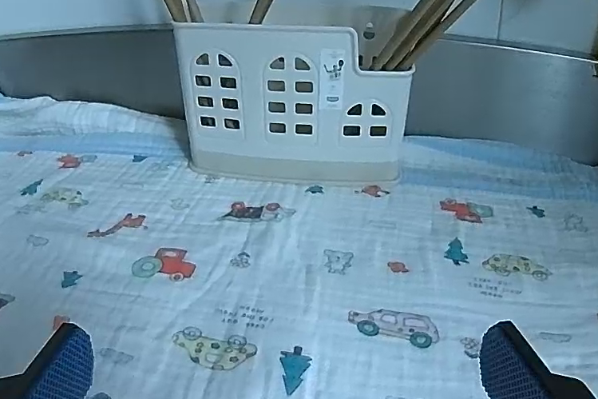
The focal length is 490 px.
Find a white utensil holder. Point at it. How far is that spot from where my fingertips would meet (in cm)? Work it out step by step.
Where the fingertips would meet: pixel (286, 326), depth ≈ 12.9 cm
White utensil holder: pixel (282, 103), depth ≈ 39.2 cm
Ahead = object depth − fingertip depth = 39.2 − 12.9 = 26.3 cm
Right of the fingertips ≈ -0.2 cm
Down from the fingertips ≈ -10.6 cm
Distance = √(ahead² + right² + down²) = √(26.3² + (-0.2)² + (-10.6)²) = 28.4 cm
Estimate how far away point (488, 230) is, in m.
0.365
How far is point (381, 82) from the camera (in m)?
0.375
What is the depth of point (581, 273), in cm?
31.3
